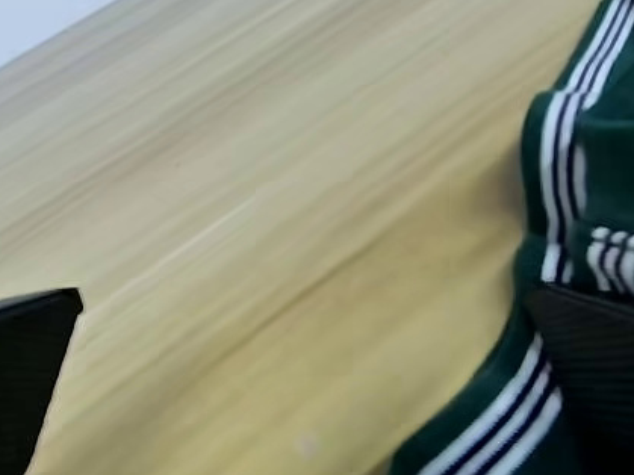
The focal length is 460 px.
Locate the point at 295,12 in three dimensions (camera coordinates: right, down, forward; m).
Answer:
(-0.014, -0.132, 0.286)

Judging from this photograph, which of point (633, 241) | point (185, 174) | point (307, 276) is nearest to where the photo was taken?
point (633, 241)

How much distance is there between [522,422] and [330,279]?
0.069 meters

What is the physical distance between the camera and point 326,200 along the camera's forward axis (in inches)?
6.32

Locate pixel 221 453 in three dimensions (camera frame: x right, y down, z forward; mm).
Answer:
(-23, 52, 105)

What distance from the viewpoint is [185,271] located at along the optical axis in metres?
0.154

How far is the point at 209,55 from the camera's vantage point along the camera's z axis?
0.934 ft

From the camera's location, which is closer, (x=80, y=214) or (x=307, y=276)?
(x=307, y=276)

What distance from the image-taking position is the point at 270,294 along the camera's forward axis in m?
0.137

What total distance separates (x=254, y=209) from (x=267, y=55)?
0.126m

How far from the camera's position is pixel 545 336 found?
0.083m

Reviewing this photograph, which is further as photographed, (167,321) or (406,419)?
(167,321)

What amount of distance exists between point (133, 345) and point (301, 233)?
0.065 m

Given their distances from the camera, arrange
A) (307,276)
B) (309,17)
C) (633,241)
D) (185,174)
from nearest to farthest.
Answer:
(633,241) < (307,276) < (185,174) < (309,17)

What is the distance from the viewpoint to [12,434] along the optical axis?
0.209ft

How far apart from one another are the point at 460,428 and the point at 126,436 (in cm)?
8.7

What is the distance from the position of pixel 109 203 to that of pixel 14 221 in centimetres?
5.7

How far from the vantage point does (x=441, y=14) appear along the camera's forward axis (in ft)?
0.759

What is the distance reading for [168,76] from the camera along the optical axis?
0.922ft

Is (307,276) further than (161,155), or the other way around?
(161,155)

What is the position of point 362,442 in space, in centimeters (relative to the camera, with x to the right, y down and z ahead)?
(1.0, 4.6, 10.0)

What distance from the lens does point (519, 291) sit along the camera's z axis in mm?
108

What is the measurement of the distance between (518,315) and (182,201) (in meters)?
0.136
